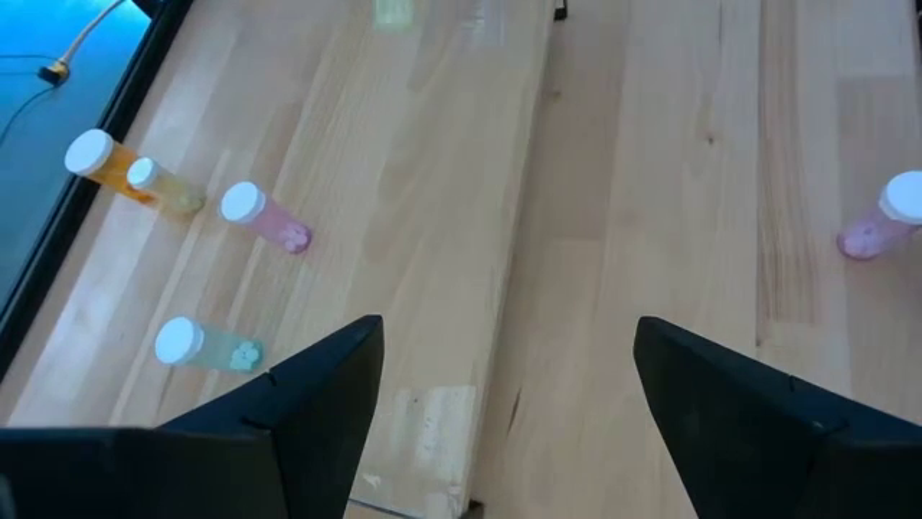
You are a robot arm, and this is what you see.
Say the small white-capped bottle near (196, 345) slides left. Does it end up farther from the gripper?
Yes
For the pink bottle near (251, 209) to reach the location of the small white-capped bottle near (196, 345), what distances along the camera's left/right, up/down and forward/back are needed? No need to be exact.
Left 1 inch, down 3 inches, back 1 inch
